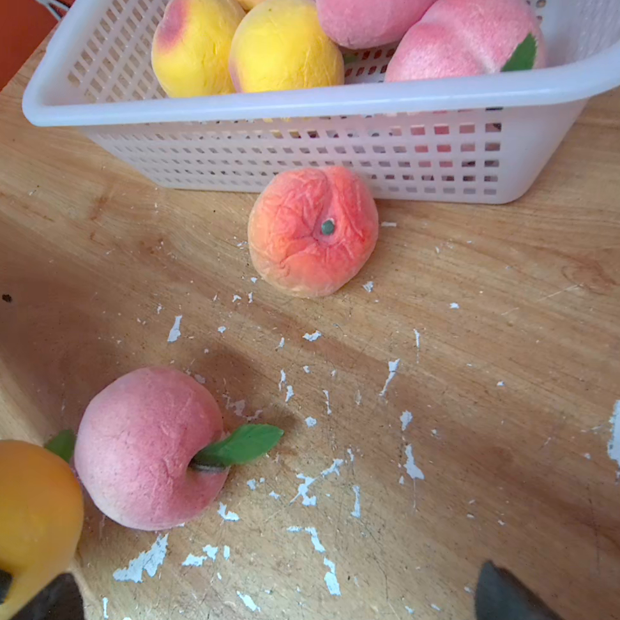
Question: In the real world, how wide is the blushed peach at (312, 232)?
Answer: 6.9 cm

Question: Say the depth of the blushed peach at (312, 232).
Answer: 21.9 cm

